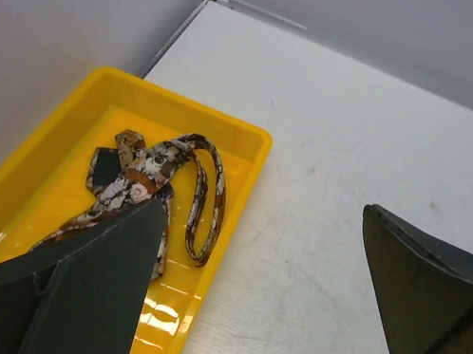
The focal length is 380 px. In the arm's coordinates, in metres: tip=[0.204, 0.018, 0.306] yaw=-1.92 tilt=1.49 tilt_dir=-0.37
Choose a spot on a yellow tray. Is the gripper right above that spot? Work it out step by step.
Yellow tray: pixel (36, 190)
Spot straight below the gripper: (208, 341)
Offset right in the picture ≈ -0.215 m
Offset up in the picture ≈ 0.148 m
Picture right, in the arm's axes = (cos(yaw), sin(yaw)) = (cos(-1.92), sin(-1.92)) = (-0.342, -0.940)
Picture up, in the arm's axes = (-sin(yaw), cos(yaw)) = (0.940, -0.342)
Move = offset right × picture right + offset up × picture up = -0.215 × (-0.342, -0.940) + 0.148 × (0.940, -0.342) = (0.213, 0.151) m
New position = tip + move = (0.204, 0.018) + (0.213, 0.151) = (0.417, 0.169) m
Distance to move = √(0.213² + 0.151²) = 0.261 m
Lined up (within 0.02 m)? 0.261 ≥ 0.02, so no
